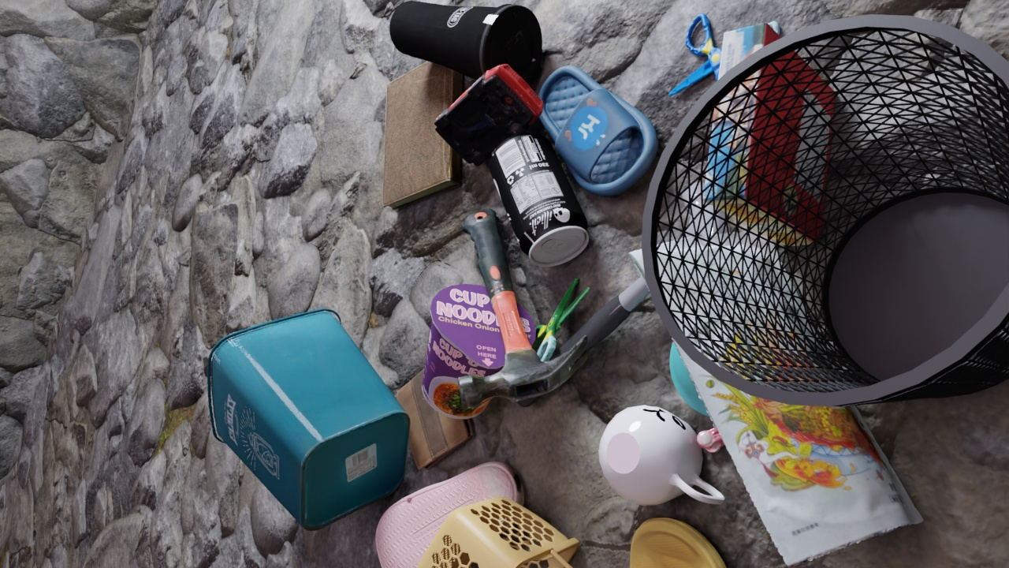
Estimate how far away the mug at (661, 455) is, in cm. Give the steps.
Edge pixels: (606, 426), (723, 501)
True span ≈ 12.7 cm
Span in the image = √((723 − 606)² + (501 − 426)²) = 139 px
Focal length ≈ 720 px
Distance = focal length × true span / span in the image = 720 × 12.7 / 139 = 65.8 cm
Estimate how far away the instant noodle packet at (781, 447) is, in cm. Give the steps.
Edge pixels: (673, 343), (826, 555)
True span ≈ 20.6 cm
Span in the image = √((826 − 673)² + (555 − 343)²) = 261 px
Distance = focal length × true span / span in the image = 720 × 20.6 / 261 = 56.8 cm
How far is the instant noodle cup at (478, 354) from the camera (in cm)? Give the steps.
Edge pixels: (471, 283), (471, 417)
True span ≈ 15.4 cm
Span in the image = 417 − 283 = 134 px
Distance = focal length × true span / span in the image = 720 × 15.4 / 134 = 82.7 cm
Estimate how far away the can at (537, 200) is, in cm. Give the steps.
Edge pixels: (513, 136), (567, 263)
True span ≈ 15.8 cm
Span in the image = √((567 − 513)² + (263 − 136)²) = 138 px
Distance = focal length × true span / span in the image = 720 × 15.8 / 138 = 82.4 cm
